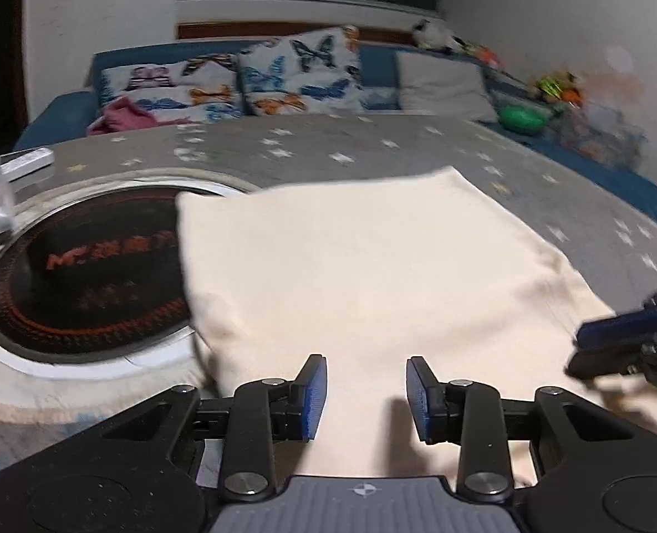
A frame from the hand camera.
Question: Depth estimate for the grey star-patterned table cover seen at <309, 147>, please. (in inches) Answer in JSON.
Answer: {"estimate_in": 20}

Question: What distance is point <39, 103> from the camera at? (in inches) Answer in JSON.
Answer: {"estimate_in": 59}

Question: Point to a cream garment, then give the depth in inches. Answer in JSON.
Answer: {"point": [365, 275], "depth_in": 11}

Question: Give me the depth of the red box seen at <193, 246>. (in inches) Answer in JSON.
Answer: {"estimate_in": null}

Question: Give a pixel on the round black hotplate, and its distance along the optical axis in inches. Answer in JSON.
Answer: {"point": [82, 275], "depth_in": 10}

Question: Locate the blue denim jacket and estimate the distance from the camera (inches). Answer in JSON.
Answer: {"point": null, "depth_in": null}

